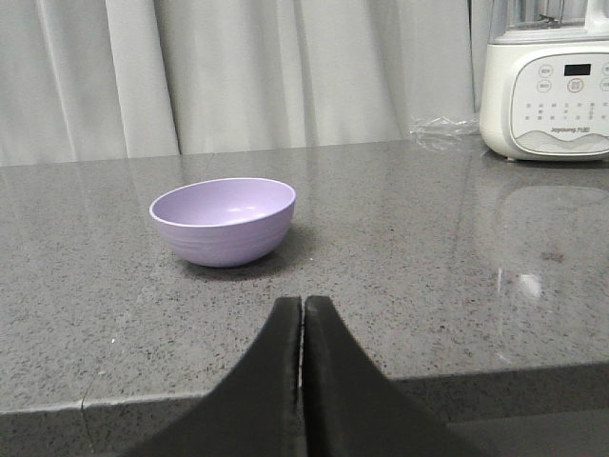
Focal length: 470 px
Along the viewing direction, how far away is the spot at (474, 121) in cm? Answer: 90 cm
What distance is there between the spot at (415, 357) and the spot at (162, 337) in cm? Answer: 18 cm
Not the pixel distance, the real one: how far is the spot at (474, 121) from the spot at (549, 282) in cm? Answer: 57 cm
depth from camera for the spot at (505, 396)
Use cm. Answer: 30 cm
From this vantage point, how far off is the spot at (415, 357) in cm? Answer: 31 cm
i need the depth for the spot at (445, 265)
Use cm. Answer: 42 cm
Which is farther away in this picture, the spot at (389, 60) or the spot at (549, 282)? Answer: the spot at (389, 60)
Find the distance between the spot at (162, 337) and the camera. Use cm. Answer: 34 cm
